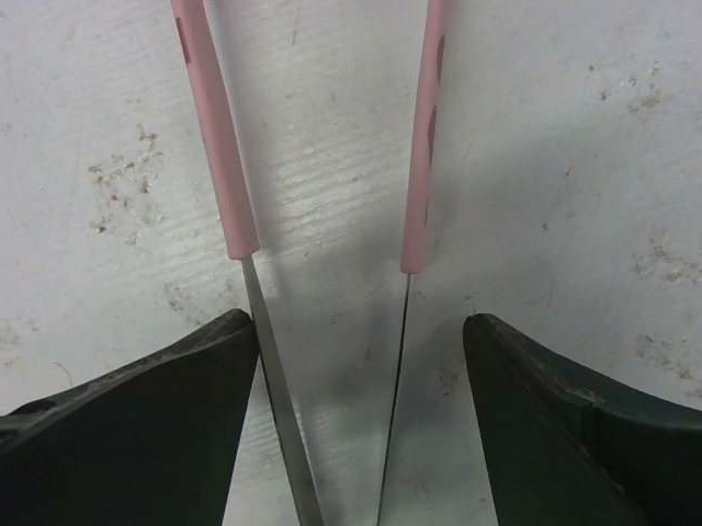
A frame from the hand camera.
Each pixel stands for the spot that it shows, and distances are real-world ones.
Query: What distance is there between pixel column 649, row 95 and pixel column 483, row 263?
Result: 7.3 cm
Query: Guess how far pixel column 237, row 32 is from the lens.
Result: 15.2 cm
Query: camera to pixel column 630, row 279 distance pls
Result: 14.9 cm
Query: In this photo, does pixel column 145, row 267 lie less than 10 cm from the point the shot was taken from? (Y/N)
Result: N
Query: Please tell me the depth of pixel column 649, row 95 as seen from the camera.
Result: 14.3 cm
Query: Between pixel column 237, row 32 and pixel column 630, row 279, what's the distance?
Result: 14.8 cm
